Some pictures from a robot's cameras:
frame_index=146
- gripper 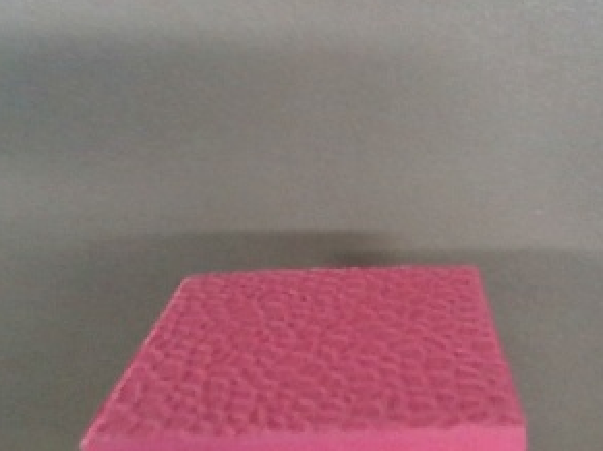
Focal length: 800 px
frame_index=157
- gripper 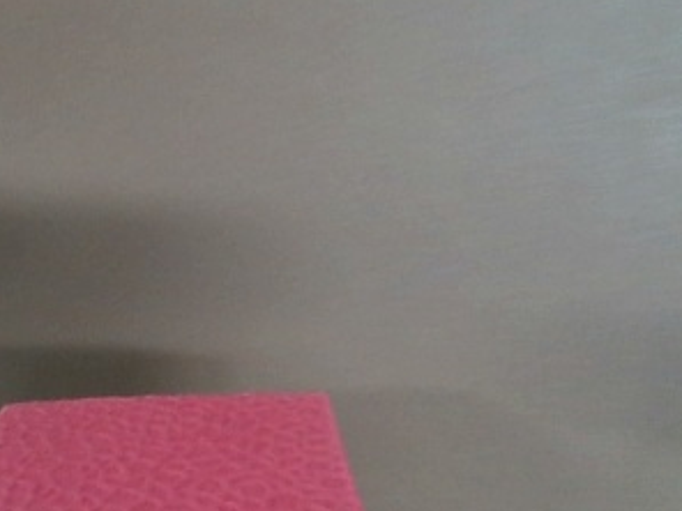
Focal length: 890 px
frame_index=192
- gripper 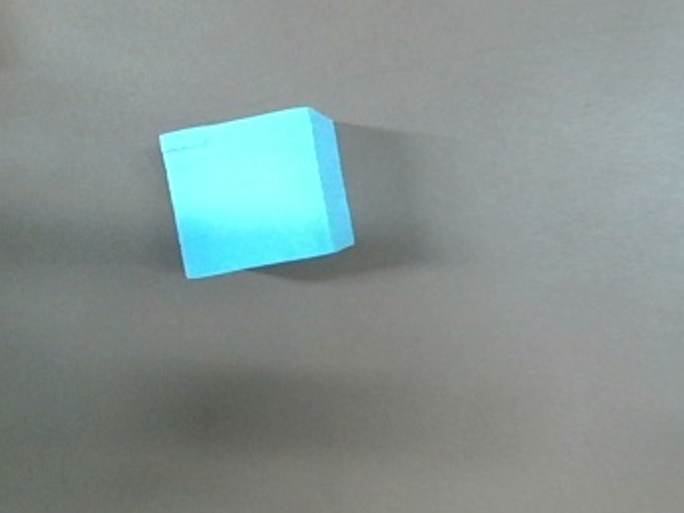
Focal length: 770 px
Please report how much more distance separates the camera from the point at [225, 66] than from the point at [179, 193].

5.9 centimetres

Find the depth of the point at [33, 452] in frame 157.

13.3 centimetres

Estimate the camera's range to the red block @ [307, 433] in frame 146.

10.8 centimetres

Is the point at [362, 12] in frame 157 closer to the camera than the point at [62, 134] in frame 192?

yep

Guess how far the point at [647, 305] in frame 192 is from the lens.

34.3 centimetres

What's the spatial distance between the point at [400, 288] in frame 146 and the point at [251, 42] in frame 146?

7.8 centimetres

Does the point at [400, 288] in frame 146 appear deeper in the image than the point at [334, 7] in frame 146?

nope

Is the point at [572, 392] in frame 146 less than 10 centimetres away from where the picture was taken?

nope

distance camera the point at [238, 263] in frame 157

22.7 centimetres

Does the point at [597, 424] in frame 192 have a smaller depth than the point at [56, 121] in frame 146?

nope

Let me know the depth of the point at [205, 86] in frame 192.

37.3 centimetres

